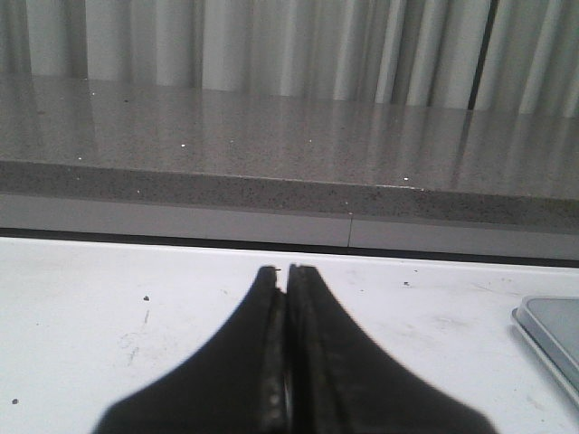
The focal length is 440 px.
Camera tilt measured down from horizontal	24°
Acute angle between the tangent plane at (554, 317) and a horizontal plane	4°
